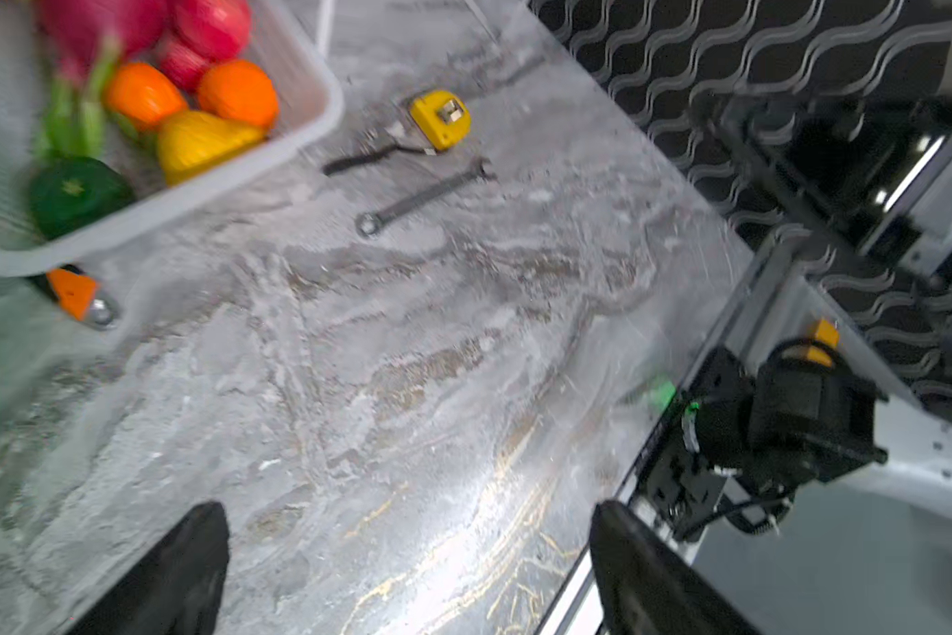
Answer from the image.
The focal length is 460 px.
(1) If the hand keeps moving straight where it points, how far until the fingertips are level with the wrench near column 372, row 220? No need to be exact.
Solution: 37 cm
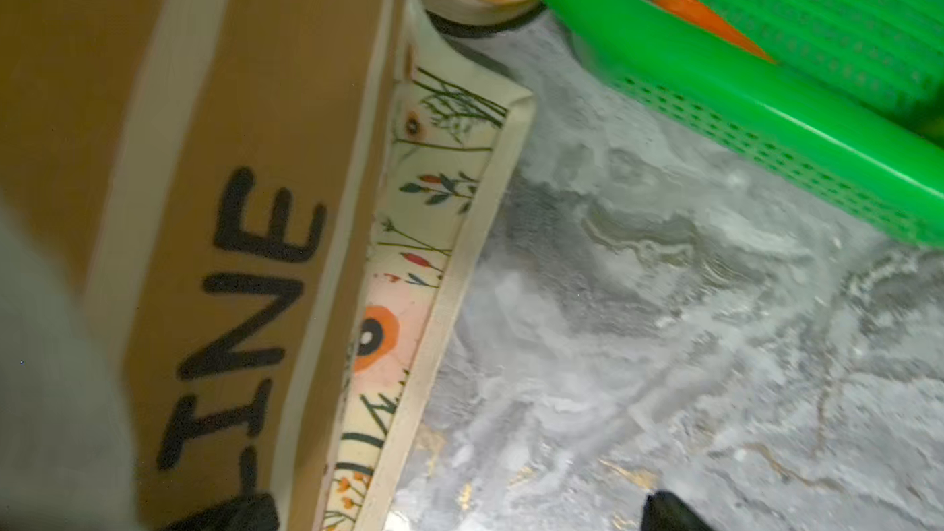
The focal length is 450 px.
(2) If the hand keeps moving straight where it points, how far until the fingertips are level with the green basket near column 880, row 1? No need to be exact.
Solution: 17 cm
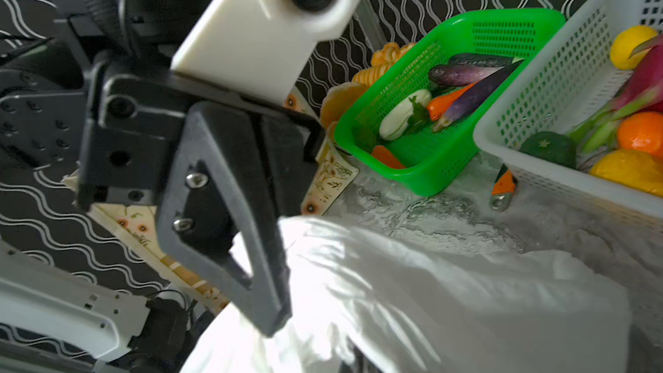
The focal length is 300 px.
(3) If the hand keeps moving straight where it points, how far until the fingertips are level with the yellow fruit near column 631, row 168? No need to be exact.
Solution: 20 cm
